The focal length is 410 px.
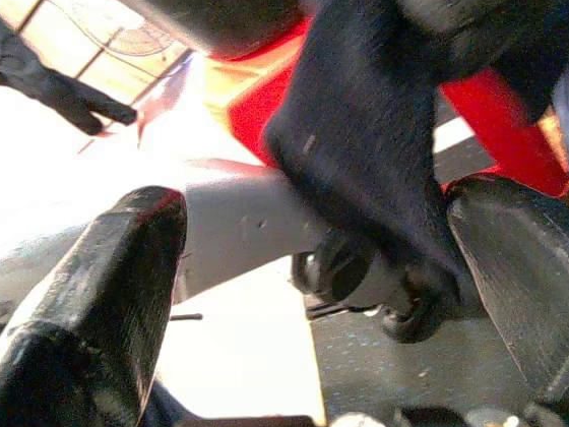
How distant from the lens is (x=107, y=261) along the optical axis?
0.209ft

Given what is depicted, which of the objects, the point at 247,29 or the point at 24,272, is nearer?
the point at 24,272

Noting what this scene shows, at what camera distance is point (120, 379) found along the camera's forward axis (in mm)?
64

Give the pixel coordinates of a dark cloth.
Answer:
(372, 158)

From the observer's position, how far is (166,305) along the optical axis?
0.09 metres

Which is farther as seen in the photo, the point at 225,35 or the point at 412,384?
the point at 412,384

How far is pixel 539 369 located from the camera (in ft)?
0.23

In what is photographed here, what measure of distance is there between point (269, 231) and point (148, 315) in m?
0.19

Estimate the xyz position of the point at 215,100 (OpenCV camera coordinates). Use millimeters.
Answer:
(-69, -115, 418)

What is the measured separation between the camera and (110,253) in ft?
0.21

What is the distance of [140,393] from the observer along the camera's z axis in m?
0.07

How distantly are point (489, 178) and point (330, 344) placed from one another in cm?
76.7

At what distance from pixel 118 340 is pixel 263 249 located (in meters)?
0.20

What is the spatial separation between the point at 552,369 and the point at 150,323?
0.07 meters

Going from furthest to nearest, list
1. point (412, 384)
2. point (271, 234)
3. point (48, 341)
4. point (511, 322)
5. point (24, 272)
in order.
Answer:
point (412, 384)
point (271, 234)
point (24, 272)
point (511, 322)
point (48, 341)

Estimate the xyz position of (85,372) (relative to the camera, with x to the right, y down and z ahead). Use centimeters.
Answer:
(-2.7, 2.2, 5.8)

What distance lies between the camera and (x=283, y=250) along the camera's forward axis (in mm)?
277

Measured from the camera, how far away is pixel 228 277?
25.3 cm
